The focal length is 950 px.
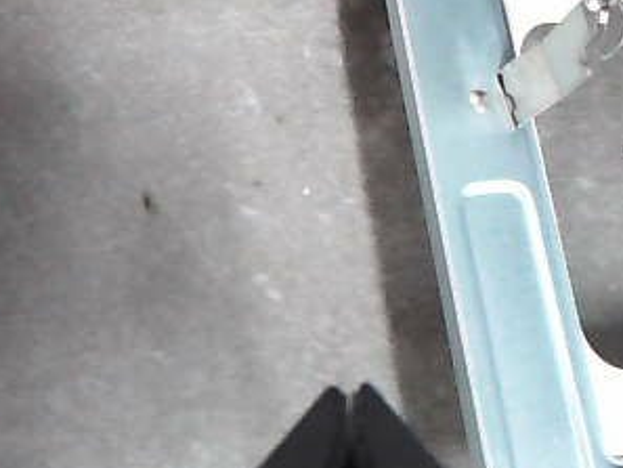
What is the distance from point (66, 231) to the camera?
22.7 centimetres

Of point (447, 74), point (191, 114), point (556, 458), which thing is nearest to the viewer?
point (556, 458)

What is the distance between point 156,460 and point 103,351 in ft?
0.090

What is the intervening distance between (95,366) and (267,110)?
8.0 centimetres

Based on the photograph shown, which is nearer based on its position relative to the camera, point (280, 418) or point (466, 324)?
point (466, 324)

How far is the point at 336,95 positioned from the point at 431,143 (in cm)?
5.5

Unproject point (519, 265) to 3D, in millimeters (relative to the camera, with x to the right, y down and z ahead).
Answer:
(46, 7, 212)

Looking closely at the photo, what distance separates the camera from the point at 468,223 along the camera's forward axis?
0.691 feet

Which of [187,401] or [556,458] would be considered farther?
[187,401]

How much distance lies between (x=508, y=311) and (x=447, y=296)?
14 millimetres

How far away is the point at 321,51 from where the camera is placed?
26.4cm

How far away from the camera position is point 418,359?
0.815 ft

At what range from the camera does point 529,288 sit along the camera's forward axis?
0.691 feet

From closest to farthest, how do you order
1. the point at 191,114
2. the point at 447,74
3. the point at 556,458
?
the point at 556,458 < the point at 447,74 < the point at 191,114

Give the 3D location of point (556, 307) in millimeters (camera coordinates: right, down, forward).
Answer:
(55, 16, 212)

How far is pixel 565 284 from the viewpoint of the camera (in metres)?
0.214

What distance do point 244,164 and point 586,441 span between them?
0.107 metres

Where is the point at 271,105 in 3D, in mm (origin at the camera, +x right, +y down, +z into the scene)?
(-11, -34, 254)

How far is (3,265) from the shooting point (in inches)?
8.67

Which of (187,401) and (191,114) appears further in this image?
(191,114)

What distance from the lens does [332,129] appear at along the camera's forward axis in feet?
0.849

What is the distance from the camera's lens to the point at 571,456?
0.202 meters

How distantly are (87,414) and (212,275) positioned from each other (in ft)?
0.143
